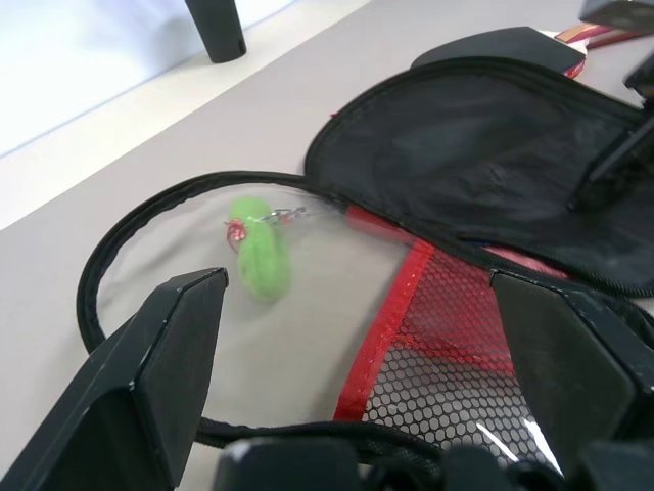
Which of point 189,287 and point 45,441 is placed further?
point 189,287

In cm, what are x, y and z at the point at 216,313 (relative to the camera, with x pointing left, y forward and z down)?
(2.7, 9.8, 1.6)

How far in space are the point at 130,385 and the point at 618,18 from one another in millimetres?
268

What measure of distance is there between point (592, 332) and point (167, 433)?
7.3 cm

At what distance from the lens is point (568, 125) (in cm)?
27.1

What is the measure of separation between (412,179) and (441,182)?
0.019m

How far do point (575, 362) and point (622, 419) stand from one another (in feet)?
0.037

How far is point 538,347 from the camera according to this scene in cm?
8.3

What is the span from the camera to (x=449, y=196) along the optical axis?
0.821ft

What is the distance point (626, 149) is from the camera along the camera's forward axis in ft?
0.685

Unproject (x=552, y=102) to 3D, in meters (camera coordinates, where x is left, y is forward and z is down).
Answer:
(-0.159, 0.283, -0.101)

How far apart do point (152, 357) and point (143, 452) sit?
0.052ft

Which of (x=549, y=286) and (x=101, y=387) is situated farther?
(x=549, y=286)

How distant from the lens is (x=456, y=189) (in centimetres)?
25.4

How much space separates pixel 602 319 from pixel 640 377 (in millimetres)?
12

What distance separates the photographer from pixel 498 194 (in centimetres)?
24.8

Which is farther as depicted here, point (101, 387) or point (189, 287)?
point (189, 287)

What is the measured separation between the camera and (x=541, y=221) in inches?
9.06

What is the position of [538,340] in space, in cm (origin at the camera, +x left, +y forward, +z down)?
(-4.3, 8.3, 1.9)

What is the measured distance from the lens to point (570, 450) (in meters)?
0.071

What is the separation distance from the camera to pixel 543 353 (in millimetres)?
81
